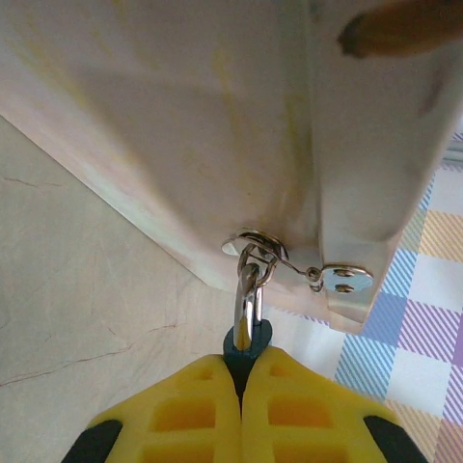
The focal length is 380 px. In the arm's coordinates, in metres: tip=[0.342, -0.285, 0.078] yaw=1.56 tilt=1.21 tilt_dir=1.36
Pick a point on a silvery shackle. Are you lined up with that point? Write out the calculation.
Silvery shackle: pixel (250, 290)
Spot straight below the gripper: (53, 311)
Offset right in the picture ≈ 0.010 m
Offset up in the picture ≈ 0.019 m
Picture right, in the arm's axes = (cos(yaw), sin(yaw)) = (cos(1.56), sin(1.56)) = (0.011, 1.000)
Picture up, in the arm's axes = (-sin(yaw), cos(yaw)) = (-1.000, 0.011)
Move = offset right * picture right + offset up * picture up = 0.010 * (0.011, 1.000) + 0.019 * (-1.000, 0.011) = (-0.019, 0.010) m
Target = tip + move = (0.342, -0.285) + (-0.019, 0.010) = (0.323, -0.275) m
Distance to move = sqrt((-0.019)^2 + 0.010^2) = 0.021 m
Lined up (within 0.02 m)? 0.021 >= 0.02, so no
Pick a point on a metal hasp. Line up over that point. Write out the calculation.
Metal hasp: pixel (258, 247)
Spot straight below the gripper: (53, 311)
Offset right in the picture ≈ 0.020 m
Offset up in the picture ≈ 0.024 m
Picture right, in the arm's axes = (cos(yaw), sin(yaw)) = (cos(1.56), sin(1.56)) = (0.011, 1.000)
Picture up, in the arm's axes = (-sin(yaw), cos(yaw)) = (-1.000, 0.011)
Move = offset right * picture right + offset up * picture up = 0.020 * (0.011, 1.000) + 0.024 * (-1.000, 0.011) = (-0.024, 0.020) m
Target = tip + move = (0.342, -0.285) + (-0.024, 0.020) = (0.318, -0.265) m
Distance to move = sqrt((-0.024)^2 + 0.020^2) = 0.031 m
Lined up to begin with (within 0.02 m)? 0.031 >= 0.02, so no
